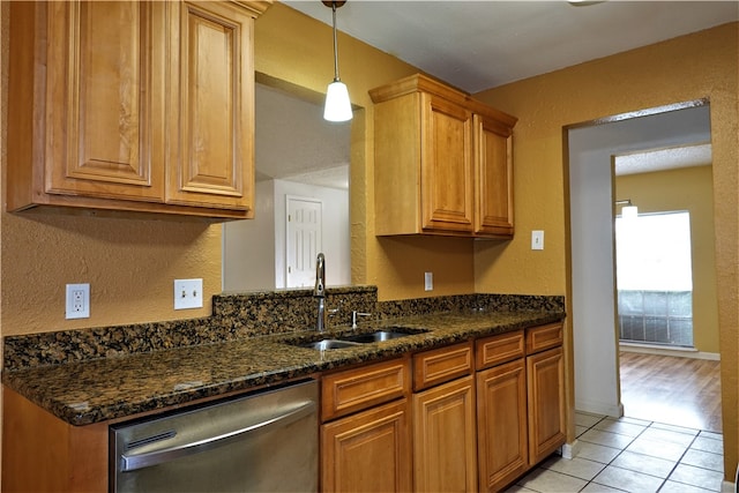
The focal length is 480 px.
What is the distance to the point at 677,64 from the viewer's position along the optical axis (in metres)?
2.63

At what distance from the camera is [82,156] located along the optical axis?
1.30 m

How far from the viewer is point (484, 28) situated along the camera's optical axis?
248cm

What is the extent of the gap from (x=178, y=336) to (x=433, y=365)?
1033 millimetres

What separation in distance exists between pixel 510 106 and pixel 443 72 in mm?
542

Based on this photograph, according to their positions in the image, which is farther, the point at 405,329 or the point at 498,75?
the point at 498,75

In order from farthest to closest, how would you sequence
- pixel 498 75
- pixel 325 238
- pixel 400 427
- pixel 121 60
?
pixel 325 238 > pixel 498 75 > pixel 400 427 > pixel 121 60

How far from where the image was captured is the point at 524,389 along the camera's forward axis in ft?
8.55

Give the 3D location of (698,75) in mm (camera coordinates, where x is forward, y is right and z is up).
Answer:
(2564, 1755, 913)

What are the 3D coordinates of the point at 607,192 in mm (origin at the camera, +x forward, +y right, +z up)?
(3826, 1900, 433)

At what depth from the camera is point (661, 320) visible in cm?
613

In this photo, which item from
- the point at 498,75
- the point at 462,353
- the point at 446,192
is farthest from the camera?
the point at 498,75

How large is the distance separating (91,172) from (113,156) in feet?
0.25

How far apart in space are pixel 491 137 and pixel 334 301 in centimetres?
143

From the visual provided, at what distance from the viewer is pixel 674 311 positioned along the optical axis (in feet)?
19.8

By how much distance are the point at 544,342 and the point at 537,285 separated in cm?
44

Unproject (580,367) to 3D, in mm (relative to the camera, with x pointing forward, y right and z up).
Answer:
(3930, 1725, -992)

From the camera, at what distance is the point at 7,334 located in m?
1.44

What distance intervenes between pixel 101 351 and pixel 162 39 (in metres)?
1.03

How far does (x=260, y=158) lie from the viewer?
15.9ft

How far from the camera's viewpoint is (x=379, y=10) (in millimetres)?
2299

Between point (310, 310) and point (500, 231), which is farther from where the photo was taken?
point (500, 231)

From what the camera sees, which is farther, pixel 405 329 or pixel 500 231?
pixel 500 231
